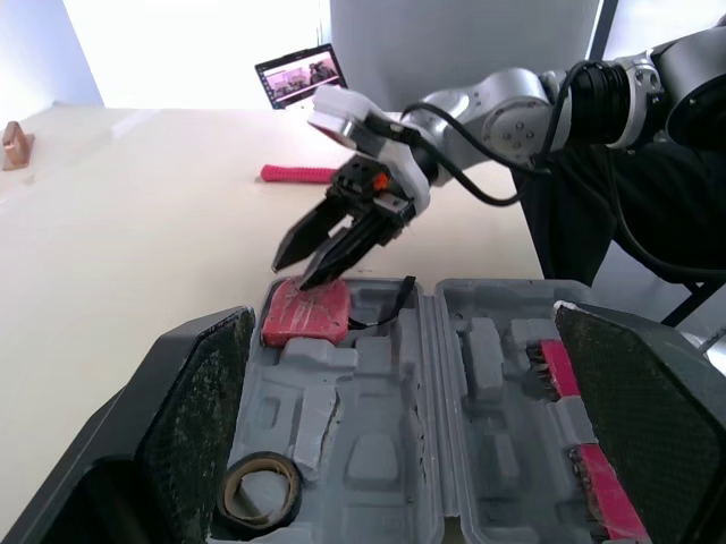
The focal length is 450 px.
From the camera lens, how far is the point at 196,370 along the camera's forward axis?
0.229ft

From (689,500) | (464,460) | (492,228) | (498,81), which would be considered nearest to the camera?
(689,500)

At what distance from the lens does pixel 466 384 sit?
0.901 ft

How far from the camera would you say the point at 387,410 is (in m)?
0.27

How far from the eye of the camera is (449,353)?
285mm

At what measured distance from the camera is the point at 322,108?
0.897 ft

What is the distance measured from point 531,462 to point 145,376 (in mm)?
229

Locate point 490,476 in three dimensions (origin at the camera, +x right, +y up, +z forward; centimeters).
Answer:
(6.6, -10.7, 23.5)

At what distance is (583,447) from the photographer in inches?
9.02

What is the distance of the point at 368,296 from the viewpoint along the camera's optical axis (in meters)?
0.34

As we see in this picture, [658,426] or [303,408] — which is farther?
[303,408]

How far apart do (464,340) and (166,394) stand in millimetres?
263

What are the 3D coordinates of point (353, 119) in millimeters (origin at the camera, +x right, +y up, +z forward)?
(-8, 92, 264)

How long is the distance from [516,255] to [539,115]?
15.2cm

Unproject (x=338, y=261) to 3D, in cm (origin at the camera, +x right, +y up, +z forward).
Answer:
(-1.9, 0.9, 31.5)

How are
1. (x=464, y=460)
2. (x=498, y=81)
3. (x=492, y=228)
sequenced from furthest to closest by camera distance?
(x=492, y=228), (x=498, y=81), (x=464, y=460)

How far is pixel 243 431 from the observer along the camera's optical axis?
25.5 cm

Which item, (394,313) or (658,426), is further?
(394,313)

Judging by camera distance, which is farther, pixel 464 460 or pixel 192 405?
pixel 464 460

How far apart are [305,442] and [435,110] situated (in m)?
0.23

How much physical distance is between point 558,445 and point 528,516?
0.137 ft

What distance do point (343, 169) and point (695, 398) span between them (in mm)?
282

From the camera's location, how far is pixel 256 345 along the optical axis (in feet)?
1.01
